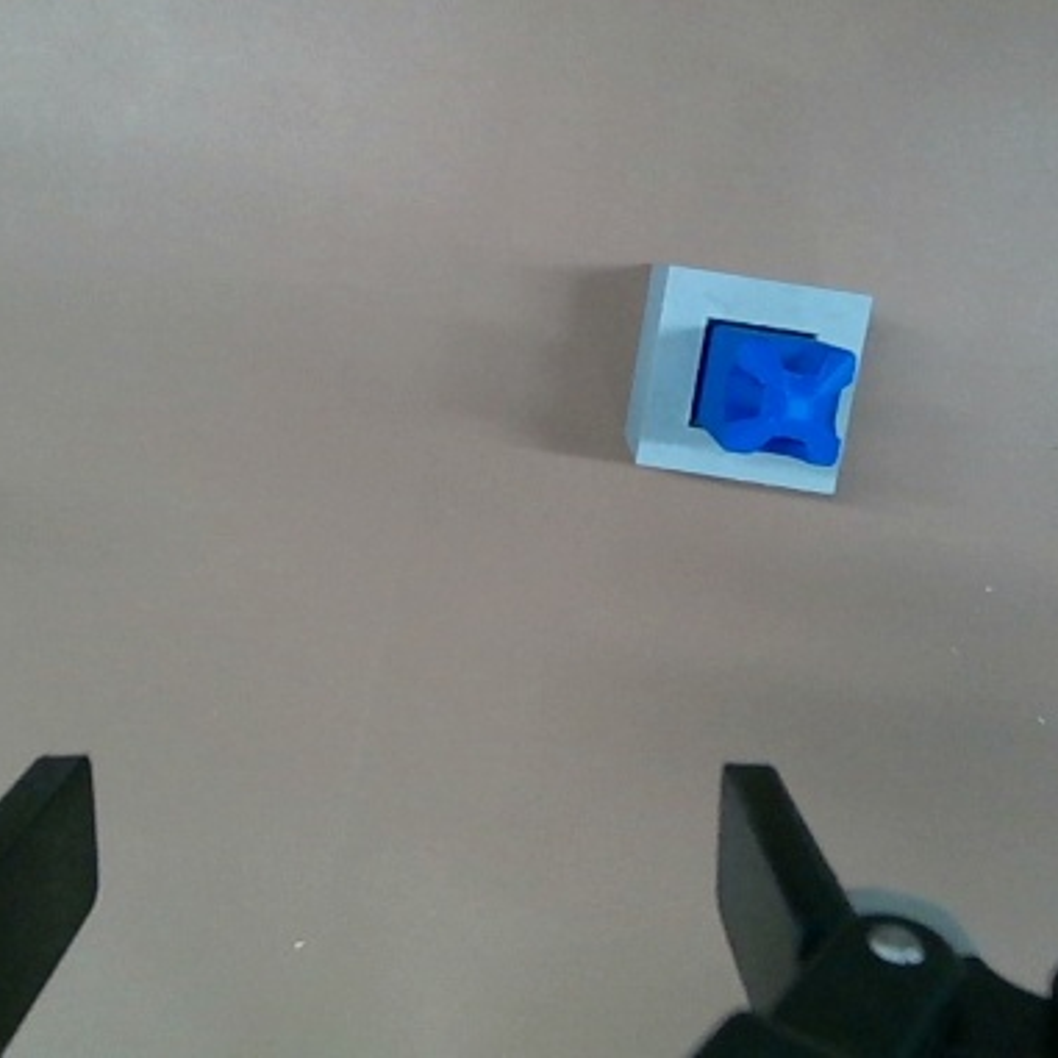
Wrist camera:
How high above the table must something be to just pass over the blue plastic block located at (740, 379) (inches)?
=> 5.9 inches.
